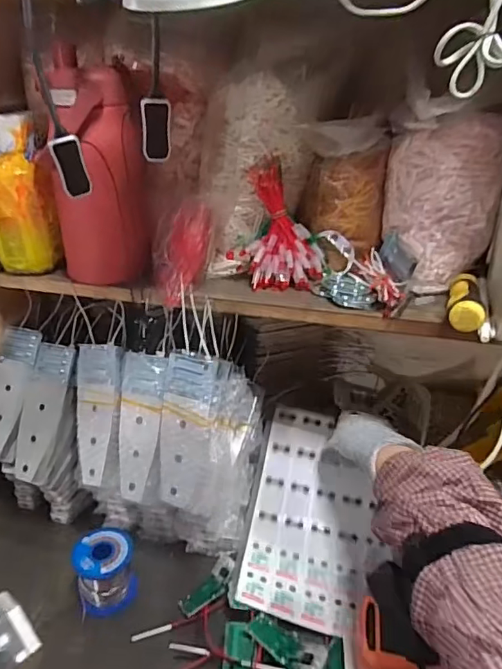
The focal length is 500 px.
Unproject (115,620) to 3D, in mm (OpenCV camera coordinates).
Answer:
(-141, 295, 509)

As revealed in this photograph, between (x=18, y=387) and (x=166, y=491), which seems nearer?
(x=166, y=491)

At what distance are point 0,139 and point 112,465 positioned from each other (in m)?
0.362

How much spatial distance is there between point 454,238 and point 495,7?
21.2cm

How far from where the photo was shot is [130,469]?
1.766 feet

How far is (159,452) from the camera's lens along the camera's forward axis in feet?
1.722

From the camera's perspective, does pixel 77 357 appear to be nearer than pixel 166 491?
No

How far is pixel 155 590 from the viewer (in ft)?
1.775

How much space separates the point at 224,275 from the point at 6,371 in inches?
11.90

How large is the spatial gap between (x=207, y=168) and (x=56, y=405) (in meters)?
0.326

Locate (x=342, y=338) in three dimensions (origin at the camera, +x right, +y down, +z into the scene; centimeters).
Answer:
(13.4, 0.6, 74.9)

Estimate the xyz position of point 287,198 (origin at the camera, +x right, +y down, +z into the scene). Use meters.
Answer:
(0.040, -0.151, 0.556)

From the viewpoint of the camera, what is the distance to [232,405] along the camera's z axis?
555 millimetres

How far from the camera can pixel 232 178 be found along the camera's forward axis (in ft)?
1.732

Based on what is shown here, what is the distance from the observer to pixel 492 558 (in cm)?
33.6

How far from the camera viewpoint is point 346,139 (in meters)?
0.481

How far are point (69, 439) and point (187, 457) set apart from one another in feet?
0.561

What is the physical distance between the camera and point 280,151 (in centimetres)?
51.1

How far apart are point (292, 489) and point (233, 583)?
0.450 ft

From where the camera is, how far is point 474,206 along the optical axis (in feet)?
1.616

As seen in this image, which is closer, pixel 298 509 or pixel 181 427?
pixel 181 427
